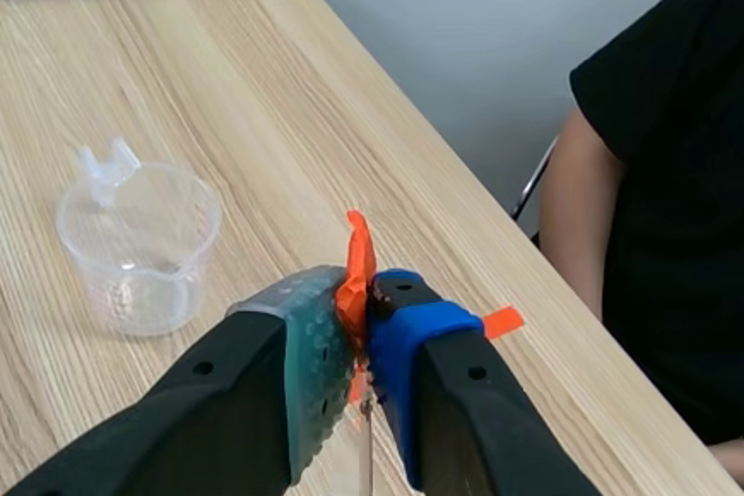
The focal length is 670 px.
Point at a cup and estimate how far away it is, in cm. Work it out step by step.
Location: (137, 223)
Edge pixels: (101, 322), (167, 164)
Size in pixels = sqrt((167 - 101)**2 + (322 - 164)**2) = 171 px
True size ~ 11.1 cm
Depth = focal length * true size / size in pixels = 670 * 11.1 / 171 = 43.5 cm
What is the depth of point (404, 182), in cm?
60.8
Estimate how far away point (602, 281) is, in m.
0.733
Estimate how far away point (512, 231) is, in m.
0.602
